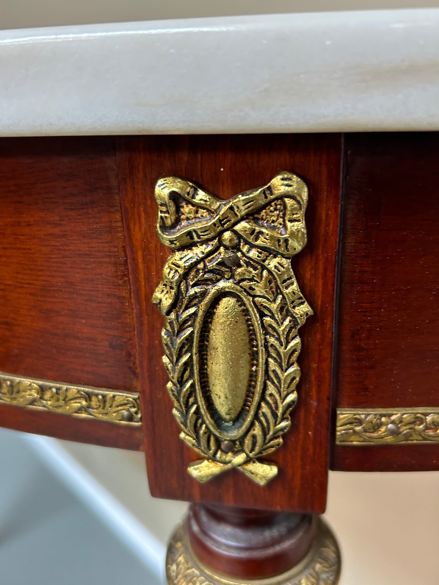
- Estimate the laurel wreath ormolu mount at (232, 319)'s real width, not how big it looks in the image. (in cm) Return JSON.
- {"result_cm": 3.4}
- How much does the oval gilt medallion at (228, 358) measure along its longest side (cm)? Return JSON.
- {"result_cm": 3.0}
